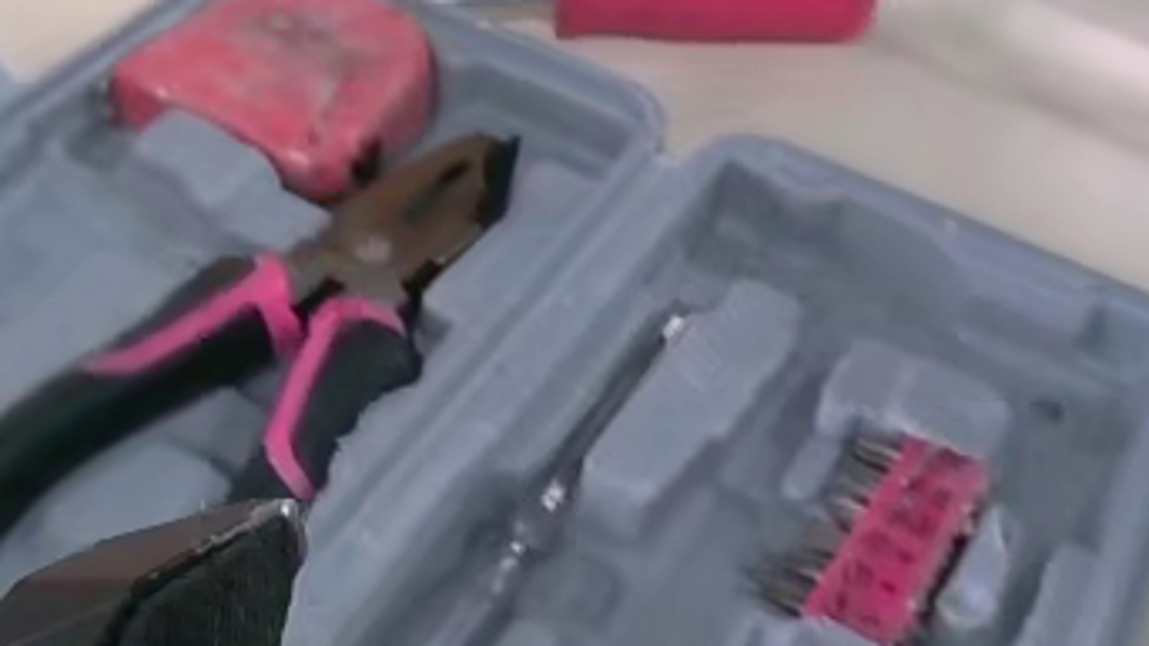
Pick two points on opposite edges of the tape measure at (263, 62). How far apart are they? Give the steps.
Physical size ≈ 6.1 cm
Endpoints: (173, 27), (422, 125)
Apparent size = √((422 - 173)² + (125 - 27)²) = 268 px
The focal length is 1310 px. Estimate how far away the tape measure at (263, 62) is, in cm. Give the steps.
Distance = focal length · physical size / apparent size = 1310 · 6.1 / 268 = 29.8 cm
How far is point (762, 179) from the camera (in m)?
0.289
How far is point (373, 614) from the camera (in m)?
0.207
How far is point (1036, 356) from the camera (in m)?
0.276
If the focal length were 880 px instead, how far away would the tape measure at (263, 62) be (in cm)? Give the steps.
Distance = focal length · physical size / apparent size = 880 · 6.1 / 268 = 20.0 cm
